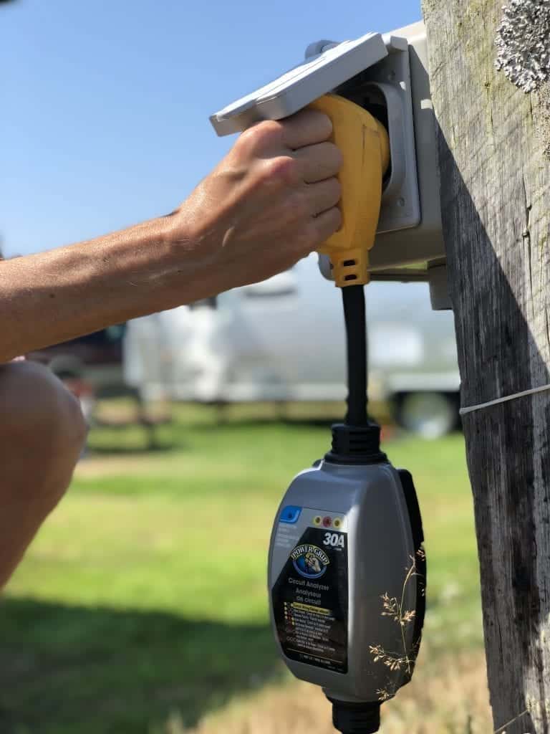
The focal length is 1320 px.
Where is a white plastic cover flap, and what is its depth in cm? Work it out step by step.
Location: (302, 84)
Edge pixels: (214, 128), (383, 41)
Size in the image = sqrt((383 - 214)**2 + (128 - 41)**2) = 190 px
Actual size ~ 10.6 cm
Distance from the camera = focal length * actual size / size in the image = 1320 * 10.6 / 190 = 73.6 cm
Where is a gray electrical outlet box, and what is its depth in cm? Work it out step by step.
Location: (408, 132)
Edge pixels: (325, 41), (450, 306)
Size in the image = sqrt((450 - 325)**2 + (306 - 41)**2) = 293 px
Actual size ~ 17.3 cm
Distance from the camera = focal length * actual size / size in the image = 1320 * 17.3 / 293 = 77.9 cm
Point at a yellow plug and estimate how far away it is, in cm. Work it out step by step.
Location: (355, 186)
Edge pixels: (355, 284), (356, 104)
Size in the image = sqrt((356 - 355)**2 + (284 - 104)**2) = 180 px
Actual size ~ 10.3 cm
Distance from the camera = focal length * actual size / size in the image = 1320 * 10.3 / 180 = 75.5 cm
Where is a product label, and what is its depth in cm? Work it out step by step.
Location: (314, 597)
Edge pixels: (314, 664), (315, 517)
Size in the image = sqrt((315 - 314)**2 + (664 - 517)**2) = 147 px
Actual size ~ 8.4 cm
Distance from the camera = focal length * actual size / size in the image = 1320 * 8.4 / 147 = 75.4 cm
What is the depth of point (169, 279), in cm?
73.0
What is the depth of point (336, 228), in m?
0.756
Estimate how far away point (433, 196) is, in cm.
78.3
